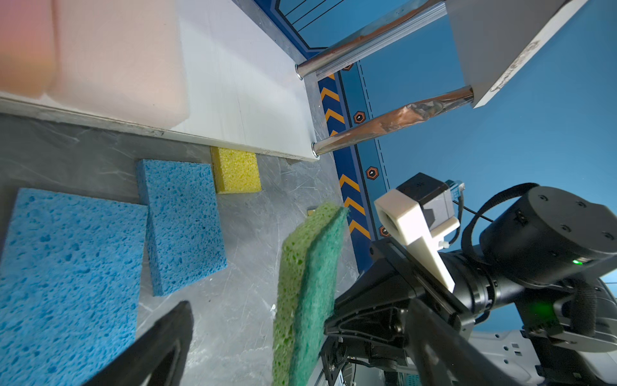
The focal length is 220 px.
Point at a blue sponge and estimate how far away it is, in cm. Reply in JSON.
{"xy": [176, 185], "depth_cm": 22.7}
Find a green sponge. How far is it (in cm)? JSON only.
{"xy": [313, 245], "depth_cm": 11.1}
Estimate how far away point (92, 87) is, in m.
0.12
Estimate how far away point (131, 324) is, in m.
0.17
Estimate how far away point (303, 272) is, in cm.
10.9
